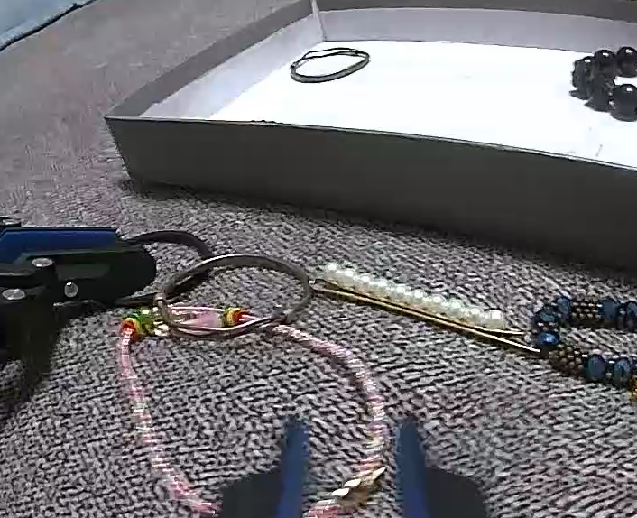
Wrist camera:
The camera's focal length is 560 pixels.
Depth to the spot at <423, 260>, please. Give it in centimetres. 16.7
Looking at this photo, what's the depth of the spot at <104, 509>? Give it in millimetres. 117
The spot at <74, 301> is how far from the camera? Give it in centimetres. 17.2
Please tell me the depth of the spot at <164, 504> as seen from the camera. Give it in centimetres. 11.5
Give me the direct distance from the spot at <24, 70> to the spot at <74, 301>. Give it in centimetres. 50.1
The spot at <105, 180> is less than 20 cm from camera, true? Nope
